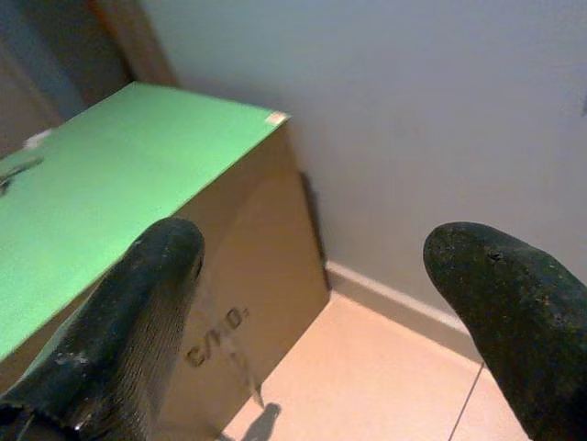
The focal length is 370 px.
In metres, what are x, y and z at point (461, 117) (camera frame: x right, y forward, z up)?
(0.193, 0.418, 0.112)

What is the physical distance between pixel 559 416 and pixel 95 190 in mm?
512

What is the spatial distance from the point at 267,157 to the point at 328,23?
0.593 feet

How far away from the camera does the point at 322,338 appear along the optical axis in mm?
824

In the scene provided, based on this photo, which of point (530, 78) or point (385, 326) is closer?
point (530, 78)

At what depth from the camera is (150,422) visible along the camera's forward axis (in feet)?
0.230

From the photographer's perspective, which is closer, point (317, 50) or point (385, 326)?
point (317, 50)

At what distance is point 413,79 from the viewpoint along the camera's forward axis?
0.425 meters

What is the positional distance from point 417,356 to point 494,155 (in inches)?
18.77

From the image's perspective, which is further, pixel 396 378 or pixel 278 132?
pixel 396 378

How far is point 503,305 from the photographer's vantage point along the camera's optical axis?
7.3 cm

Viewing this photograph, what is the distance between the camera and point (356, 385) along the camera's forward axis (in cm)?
74.0

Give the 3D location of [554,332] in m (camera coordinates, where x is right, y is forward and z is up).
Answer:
(0.044, 0.061, -0.019)

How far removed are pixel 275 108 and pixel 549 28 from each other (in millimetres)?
382

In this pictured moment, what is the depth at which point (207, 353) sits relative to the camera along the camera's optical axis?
58.6 cm

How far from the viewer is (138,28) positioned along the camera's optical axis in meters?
0.752

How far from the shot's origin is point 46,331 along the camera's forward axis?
355 mm
